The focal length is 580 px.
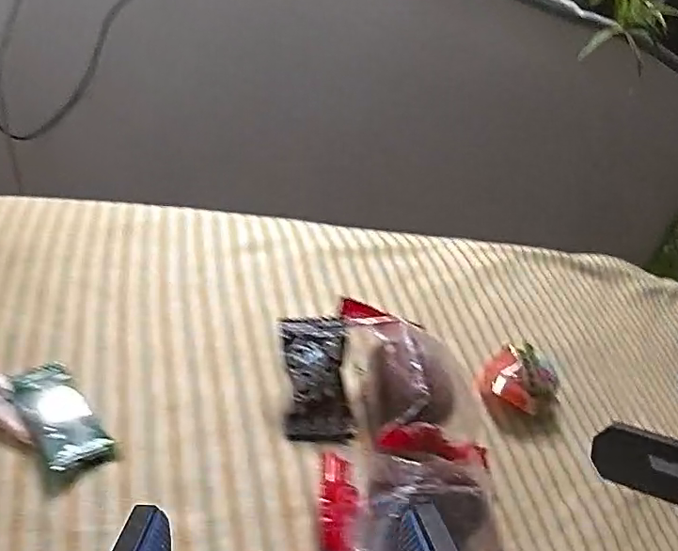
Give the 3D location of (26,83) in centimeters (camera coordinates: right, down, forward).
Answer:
(-32.6, -22.1, 53.7)

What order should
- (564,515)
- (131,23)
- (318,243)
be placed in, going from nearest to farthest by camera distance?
(564,515)
(318,243)
(131,23)

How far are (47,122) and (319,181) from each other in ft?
1.08

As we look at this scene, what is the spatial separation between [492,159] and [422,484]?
63.3cm

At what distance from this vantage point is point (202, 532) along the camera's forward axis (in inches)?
6.79

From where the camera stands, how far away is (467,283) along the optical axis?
0.35 m

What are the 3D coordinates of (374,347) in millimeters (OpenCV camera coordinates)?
(15, 29, 234)

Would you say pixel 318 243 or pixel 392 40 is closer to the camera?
pixel 318 243

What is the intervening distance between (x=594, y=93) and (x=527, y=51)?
130 millimetres

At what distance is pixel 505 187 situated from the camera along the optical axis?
30.69 inches

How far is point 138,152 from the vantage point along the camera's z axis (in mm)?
628

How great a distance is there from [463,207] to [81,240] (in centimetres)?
59.9

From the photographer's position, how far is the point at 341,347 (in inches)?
9.23

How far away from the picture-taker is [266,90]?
24.55 inches

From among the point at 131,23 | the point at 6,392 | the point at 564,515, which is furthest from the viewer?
the point at 131,23

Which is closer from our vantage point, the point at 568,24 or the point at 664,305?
the point at 664,305

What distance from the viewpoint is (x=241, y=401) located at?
224 mm

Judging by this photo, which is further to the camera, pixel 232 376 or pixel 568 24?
pixel 568 24

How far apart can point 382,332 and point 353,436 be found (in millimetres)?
44

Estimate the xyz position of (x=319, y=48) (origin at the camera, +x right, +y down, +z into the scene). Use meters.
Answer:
(-0.017, -0.253, 0.608)

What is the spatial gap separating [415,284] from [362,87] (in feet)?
1.26

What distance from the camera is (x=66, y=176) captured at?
61.8cm

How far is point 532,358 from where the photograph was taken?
283 millimetres
